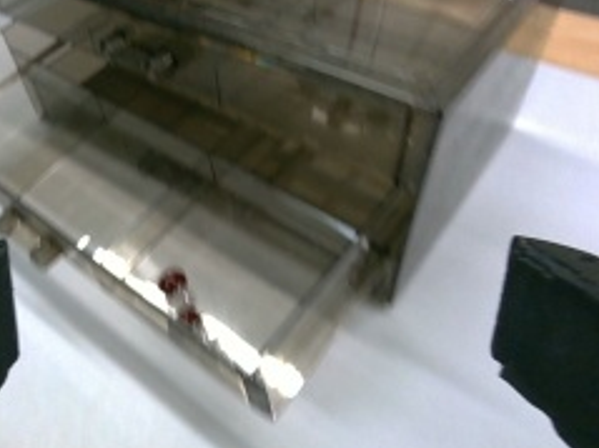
### The surface at <219, 324> is it farther from camera than the surface at <452, 158>? Write 1 for yes and 0 for no.
1

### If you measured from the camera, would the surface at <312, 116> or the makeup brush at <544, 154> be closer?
not in this picture

### Which is farther from the spot the photo was taken from, the surface at <141, 151> or the surface at <91, 434>?
surface at <141, 151>

